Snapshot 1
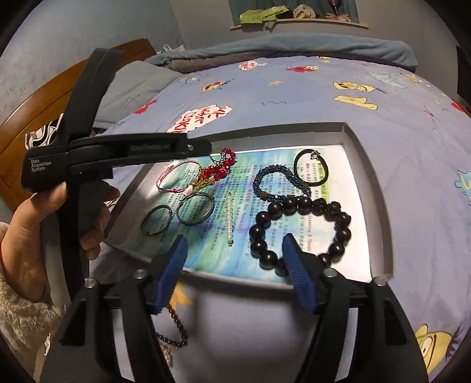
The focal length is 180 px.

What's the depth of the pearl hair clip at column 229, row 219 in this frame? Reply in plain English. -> It's about 17.8 centimeters away.
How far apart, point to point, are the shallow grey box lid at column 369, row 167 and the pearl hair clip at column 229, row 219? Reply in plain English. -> It comes to 14.6 centimeters.
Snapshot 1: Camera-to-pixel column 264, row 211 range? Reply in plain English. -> Approximately 16.5 centimeters.
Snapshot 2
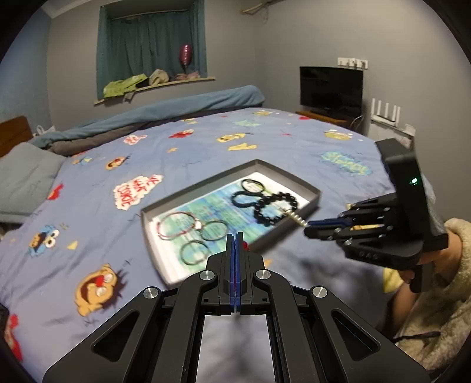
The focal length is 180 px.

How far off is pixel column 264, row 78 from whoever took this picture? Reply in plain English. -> Around 215.3 centimeters.
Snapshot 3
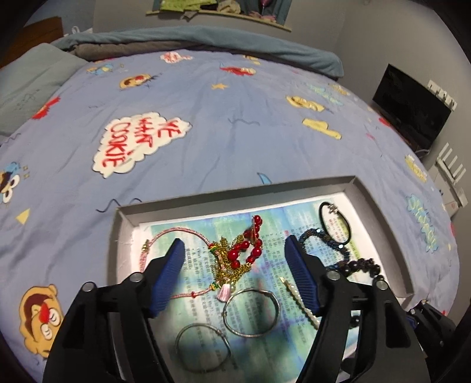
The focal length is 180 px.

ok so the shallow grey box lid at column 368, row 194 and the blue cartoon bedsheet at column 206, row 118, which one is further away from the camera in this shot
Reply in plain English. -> I'd go with the blue cartoon bedsheet.
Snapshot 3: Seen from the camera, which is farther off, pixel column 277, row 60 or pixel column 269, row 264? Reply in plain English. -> That's pixel column 277, row 60.
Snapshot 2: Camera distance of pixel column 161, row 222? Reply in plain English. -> The depth is 33.0 centimeters.
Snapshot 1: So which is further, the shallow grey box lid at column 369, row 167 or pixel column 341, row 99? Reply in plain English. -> Pixel column 341, row 99, I'd say.
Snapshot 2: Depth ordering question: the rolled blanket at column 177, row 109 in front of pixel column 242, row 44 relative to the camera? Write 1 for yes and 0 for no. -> 1
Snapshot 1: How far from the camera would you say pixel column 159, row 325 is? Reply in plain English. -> Maybe 13.3 centimeters.
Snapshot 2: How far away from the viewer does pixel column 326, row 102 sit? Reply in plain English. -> The camera is 140.6 centimeters from pixel column 326, row 102.
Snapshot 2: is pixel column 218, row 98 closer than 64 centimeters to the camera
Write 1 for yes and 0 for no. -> 0
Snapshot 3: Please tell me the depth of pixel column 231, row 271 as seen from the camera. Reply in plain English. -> Pixel column 231, row 271 sits about 15.3 centimeters away.
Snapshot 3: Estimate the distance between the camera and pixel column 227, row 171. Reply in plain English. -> Depth: 22.9 centimeters.
